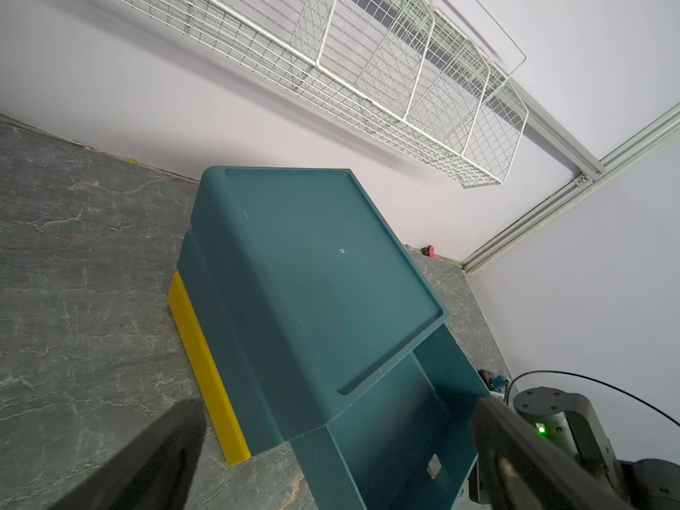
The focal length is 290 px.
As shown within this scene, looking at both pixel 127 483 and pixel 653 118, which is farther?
pixel 653 118

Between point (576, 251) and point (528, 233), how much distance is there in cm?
12.5

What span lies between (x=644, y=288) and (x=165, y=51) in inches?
38.15

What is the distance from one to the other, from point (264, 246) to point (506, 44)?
48.2cm

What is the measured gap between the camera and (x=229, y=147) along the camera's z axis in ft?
1.63

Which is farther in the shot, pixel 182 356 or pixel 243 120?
pixel 243 120

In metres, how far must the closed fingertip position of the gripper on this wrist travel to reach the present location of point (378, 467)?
0.20

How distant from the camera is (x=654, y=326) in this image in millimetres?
595

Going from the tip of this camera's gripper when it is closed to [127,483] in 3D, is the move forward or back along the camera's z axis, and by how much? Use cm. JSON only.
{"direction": "back", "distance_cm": 3.0}

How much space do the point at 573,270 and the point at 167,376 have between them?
881mm

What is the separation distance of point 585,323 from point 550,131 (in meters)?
0.42

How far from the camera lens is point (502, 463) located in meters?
0.08

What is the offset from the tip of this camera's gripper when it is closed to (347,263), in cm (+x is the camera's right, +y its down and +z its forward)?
(0.9, -4.2, 16.8)

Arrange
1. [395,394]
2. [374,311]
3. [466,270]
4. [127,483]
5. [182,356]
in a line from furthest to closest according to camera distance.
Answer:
1. [466,270]
2. [182,356]
3. [395,394]
4. [374,311]
5. [127,483]

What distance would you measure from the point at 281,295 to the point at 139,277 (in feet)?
0.91

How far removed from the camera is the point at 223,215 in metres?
0.22

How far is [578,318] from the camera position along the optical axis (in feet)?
2.27

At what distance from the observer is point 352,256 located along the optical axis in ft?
0.90

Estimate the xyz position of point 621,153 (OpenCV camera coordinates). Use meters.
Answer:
(0.651, -0.221, 0.675)

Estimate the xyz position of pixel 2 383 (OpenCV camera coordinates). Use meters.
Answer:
(-0.312, 0.111, 0.258)

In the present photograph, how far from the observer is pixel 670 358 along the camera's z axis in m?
0.57

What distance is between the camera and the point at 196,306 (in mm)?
287

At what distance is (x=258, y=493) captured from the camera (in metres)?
0.32

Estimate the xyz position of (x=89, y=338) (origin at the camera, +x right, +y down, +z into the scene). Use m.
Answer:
(-0.277, 0.086, 0.309)

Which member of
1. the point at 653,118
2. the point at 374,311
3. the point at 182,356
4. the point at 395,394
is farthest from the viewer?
the point at 653,118

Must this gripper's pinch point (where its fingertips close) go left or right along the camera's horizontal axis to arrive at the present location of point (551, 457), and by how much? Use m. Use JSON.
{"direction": "right", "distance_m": 0.052}

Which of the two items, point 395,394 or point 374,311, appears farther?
point 395,394
